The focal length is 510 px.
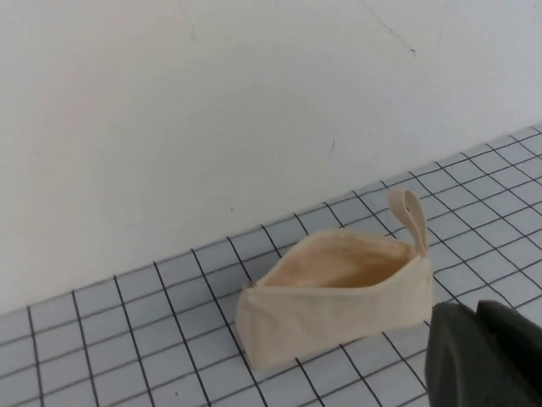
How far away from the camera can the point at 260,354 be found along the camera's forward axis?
0.50 metres

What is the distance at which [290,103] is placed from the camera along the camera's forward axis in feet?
1.95

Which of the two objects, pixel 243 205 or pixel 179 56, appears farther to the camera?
pixel 243 205

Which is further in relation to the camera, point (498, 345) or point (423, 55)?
point (423, 55)

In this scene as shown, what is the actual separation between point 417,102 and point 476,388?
0.66m

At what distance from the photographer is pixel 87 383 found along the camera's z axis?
0.51 m

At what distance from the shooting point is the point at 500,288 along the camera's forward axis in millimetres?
593

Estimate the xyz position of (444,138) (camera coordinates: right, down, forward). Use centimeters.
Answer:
(26.2, -10.6, 76.3)

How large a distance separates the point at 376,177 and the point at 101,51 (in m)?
0.43

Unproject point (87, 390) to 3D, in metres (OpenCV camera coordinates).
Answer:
(-0.177, 0.177, 0.508)

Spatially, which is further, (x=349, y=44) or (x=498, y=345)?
(x=349, y=44)

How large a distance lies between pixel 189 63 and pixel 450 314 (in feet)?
1.48

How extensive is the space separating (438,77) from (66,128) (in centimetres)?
46.8

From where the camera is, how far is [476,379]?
79 millimetres

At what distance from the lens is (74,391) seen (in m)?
0.51

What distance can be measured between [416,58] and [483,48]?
0.12 metres

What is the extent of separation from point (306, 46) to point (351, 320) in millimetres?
295

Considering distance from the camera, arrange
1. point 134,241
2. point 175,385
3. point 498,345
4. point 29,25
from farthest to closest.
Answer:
1. point 134,241
2. point 175,385
3. point 29,25
4. point 498,345

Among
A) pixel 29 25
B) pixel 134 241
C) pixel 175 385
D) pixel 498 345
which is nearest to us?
pixel 498 345

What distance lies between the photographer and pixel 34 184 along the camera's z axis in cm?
51.4

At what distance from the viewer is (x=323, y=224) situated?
2.253 ft

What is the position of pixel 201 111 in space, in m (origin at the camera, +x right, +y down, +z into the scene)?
(-0.071, -0.106, 0.547)

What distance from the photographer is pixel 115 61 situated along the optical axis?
1.563ft
